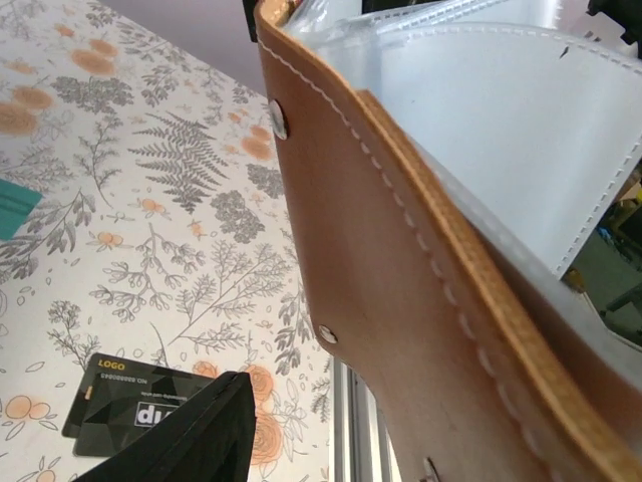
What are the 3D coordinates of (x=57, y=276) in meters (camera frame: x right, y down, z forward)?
(-0.179, 0.024, 0.312)

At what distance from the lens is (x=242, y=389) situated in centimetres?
9.2

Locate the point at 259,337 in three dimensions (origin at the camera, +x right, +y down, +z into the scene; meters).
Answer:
(-0.050, 0.080, 0.366)

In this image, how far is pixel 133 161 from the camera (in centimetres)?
42.7

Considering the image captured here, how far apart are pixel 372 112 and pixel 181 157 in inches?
17.26

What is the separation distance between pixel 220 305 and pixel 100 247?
0.327 ft

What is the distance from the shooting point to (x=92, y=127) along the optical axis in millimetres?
428

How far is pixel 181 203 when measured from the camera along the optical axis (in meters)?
0.422

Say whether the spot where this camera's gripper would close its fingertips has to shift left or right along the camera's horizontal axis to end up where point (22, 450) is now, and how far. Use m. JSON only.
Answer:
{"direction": "left", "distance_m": 0.166}

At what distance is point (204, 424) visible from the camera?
0.074 metres

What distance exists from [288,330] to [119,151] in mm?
232

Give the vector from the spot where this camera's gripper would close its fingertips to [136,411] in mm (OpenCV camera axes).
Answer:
(-125, 72, 186)

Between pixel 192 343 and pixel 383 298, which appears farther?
pixel 192 343

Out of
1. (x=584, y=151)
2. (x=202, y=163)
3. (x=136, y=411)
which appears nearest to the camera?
(x=584, y=151)

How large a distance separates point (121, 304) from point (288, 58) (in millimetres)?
297

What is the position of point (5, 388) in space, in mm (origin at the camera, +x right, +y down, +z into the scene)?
(-174, 81, 255)

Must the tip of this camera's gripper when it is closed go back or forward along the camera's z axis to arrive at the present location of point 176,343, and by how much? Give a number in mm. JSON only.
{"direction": "forward", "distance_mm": 230}

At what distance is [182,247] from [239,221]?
0.076 meters

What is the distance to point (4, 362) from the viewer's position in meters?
0.263

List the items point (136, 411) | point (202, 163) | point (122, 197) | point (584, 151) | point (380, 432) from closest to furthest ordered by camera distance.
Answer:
point (584, 151) < point (136, 411) < point (380, 432) < point (122, 197) < point (202, 163)

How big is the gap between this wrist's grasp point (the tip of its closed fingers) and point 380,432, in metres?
0.300

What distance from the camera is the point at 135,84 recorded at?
0.510 metres

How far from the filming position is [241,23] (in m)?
0.667

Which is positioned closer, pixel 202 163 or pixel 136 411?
pixel 136 411

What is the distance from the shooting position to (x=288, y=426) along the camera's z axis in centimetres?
32.6

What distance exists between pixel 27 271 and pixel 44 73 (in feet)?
0.783

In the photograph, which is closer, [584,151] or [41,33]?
[584,151]
